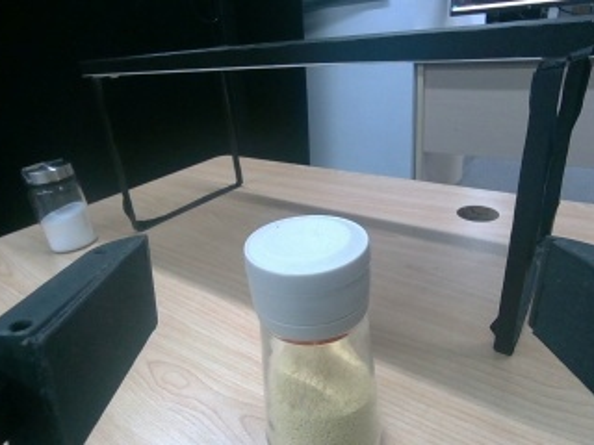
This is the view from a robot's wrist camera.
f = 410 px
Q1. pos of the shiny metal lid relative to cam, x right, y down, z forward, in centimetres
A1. -37.5, -7.4, 58.3

